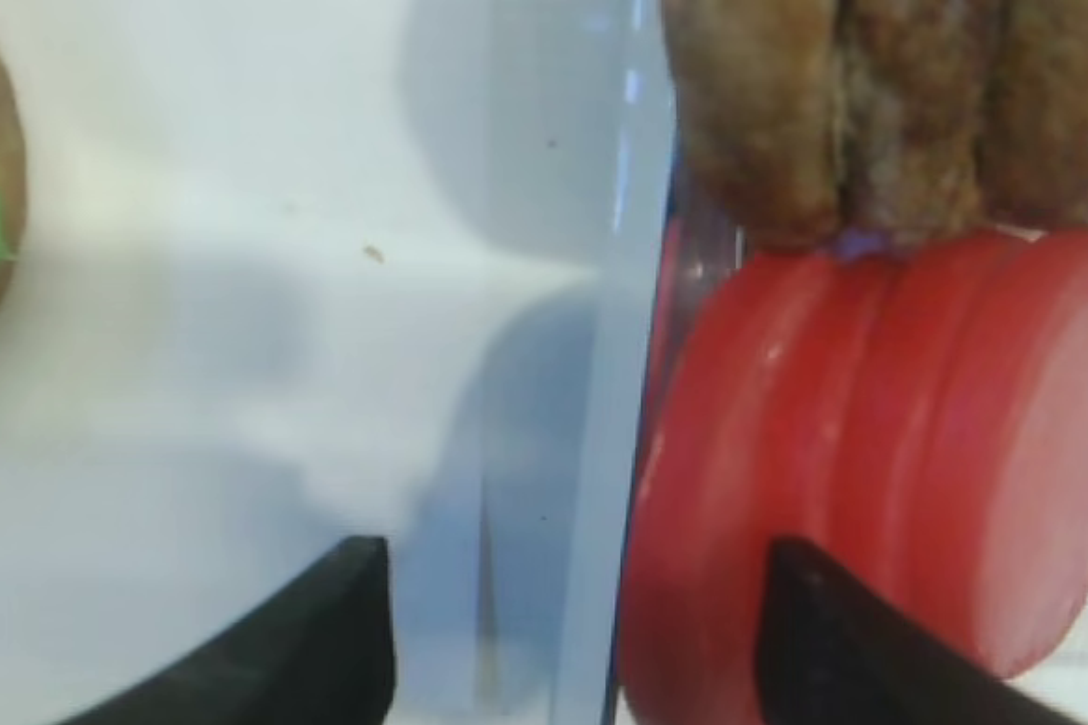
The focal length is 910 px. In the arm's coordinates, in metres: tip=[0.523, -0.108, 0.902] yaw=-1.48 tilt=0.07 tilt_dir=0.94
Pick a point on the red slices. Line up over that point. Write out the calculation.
Red slices: pixel (893, 468)
Going straight down, the gripper lands at: (592, 430)
Gap right in the image: about 0.043 m
Gap up in the image: about 0.018 m (as if seen from straight overhead; perspective puts the point's pixel below the landing spot)
Image right, in the arm's axes = (cos(yaw), sin(yaw)) = (cos(-1.48), sin(-1.48)) = (0.091, -0.996)
Image up, in the arm's axes = (-sin(yaw), cos(yaw)) = (0.996, 0.091)
Move = gap right * image right + gap up * image up = 0.043 * (0.091, -0.996) + 0.018 * (0.996, 0.091) = (0.022, -0.041) m
Target = tip + move = (0.523, -0.108) + (0.022, -0.041) = (0.545, -0.149) m
Distance to move = sqrt(0.022^2 + (-0.041)^2) = 0.047 m
Already lined up (within 0.02 m)? 0.047 >= 0.02, so no
